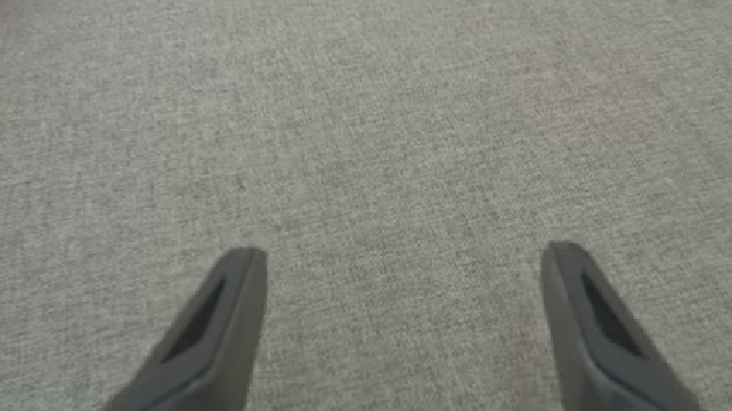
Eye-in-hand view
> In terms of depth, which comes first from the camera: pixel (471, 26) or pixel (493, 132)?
Pixel (493, 132)
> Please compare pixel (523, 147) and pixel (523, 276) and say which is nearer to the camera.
Pixel (523, 276)
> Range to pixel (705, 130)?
Approximately 17.7 cm
